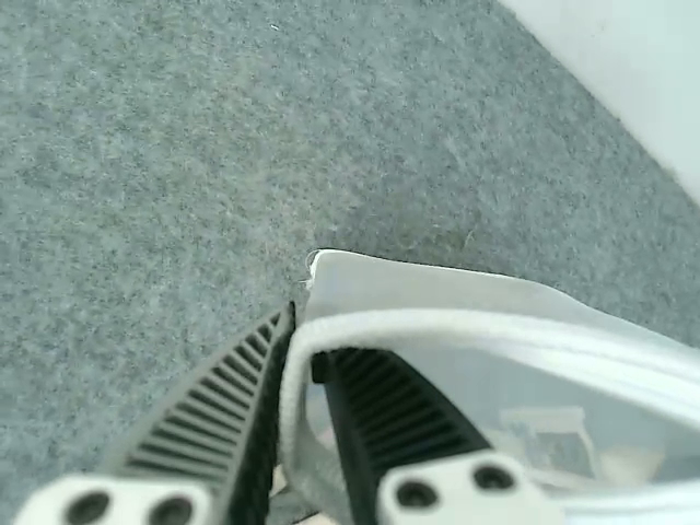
What distance separates the surface at x=668, y=57 from the surface at x=21, y=371? Tell me briefly. Answer: It comes to 0.425 m.
What distance separates the surface at x=241, y=92 from the surface at x=183, y=489? Tell me briefly. Answer: It comes to 0.251 m.
What distance separates the surface at x=260, y=467 from the surface at x=372, y=72? Tell me briefly. Answer: It comes to 0.273 m.
Need depth of the surface at x=260, y=467 from the camera. Tell me briefly. Answer: The surface at x=260, y=467 sits about 0.095 m away.
the depth at the surface at x=241, y=92? Tell me briefly. Answer: Close to 0.282 m.
Okay, the surface at x=461, y=470 versus the surface at x=21, y=371: which one's closer to the camera? Tell me briefly. Answer: The closer one is the surface at x=461, y=470.
How far back from the lens is the surface at x=372, y=72? Tell me briefly. Answer: It's about 0.313 m away.
The surface at x=668, y=57 and the surface at x=183, y=489: which one is nearer to the camera? Tell me briefly. Answer: The surface at x=183, y=489 is closest.
